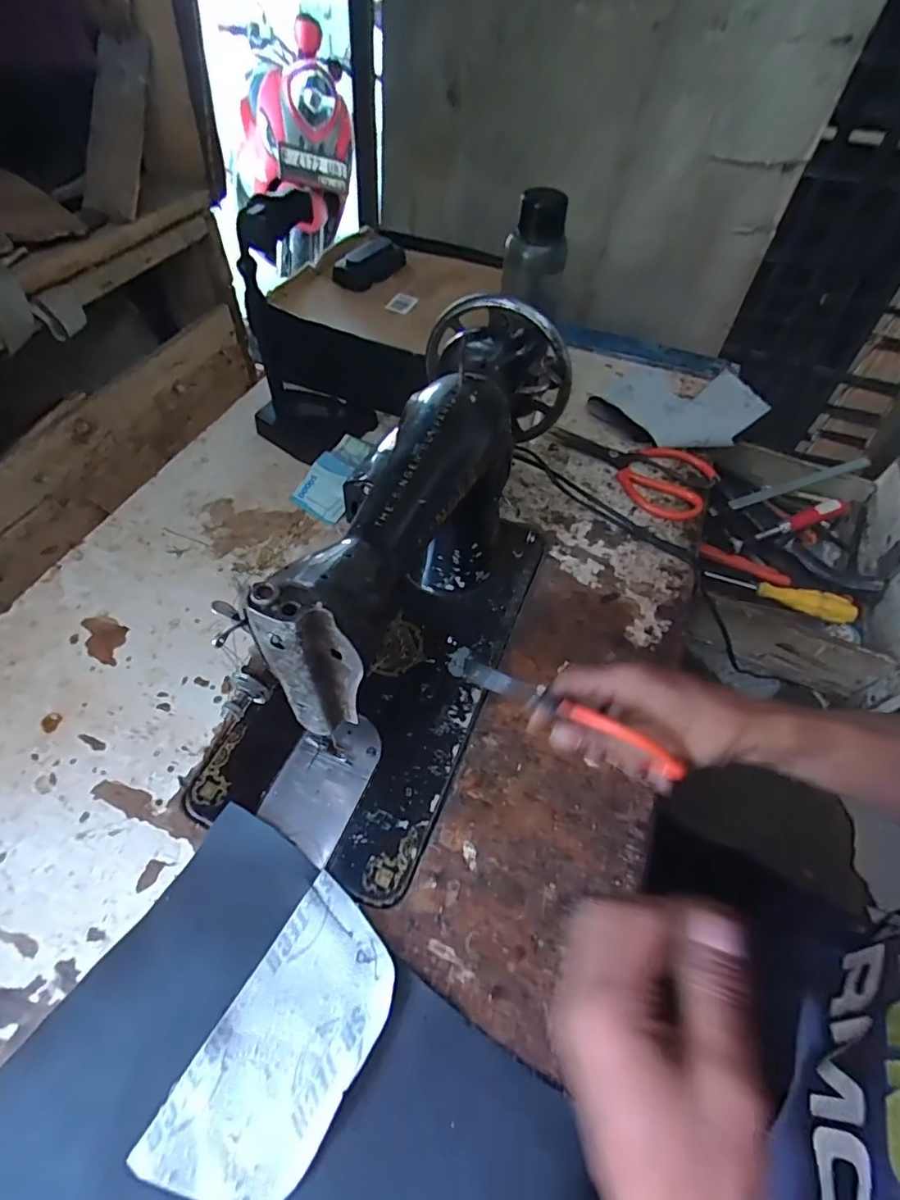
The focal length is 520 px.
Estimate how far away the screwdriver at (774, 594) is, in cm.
65.0
